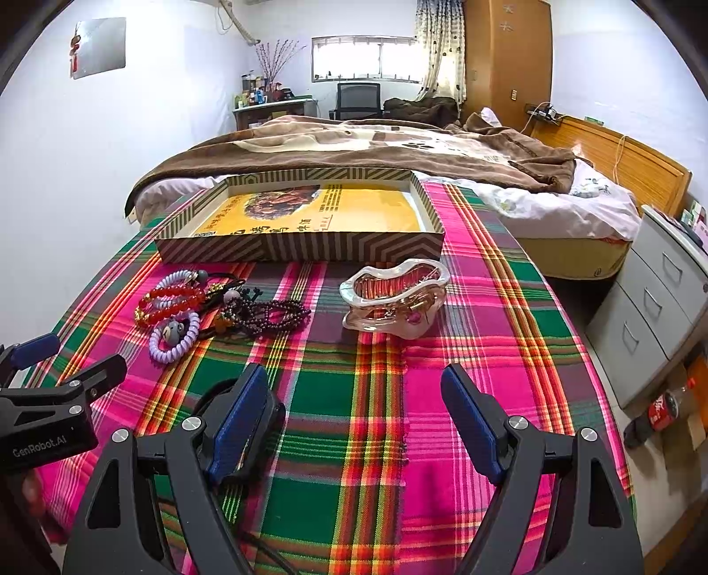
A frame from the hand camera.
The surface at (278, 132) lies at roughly 104.2 cm from the camera.
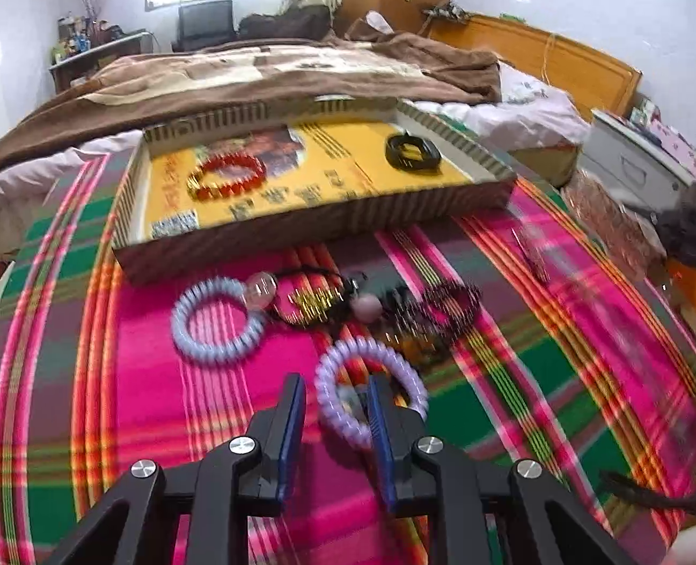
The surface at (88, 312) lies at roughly 16.4 cm from the camera.
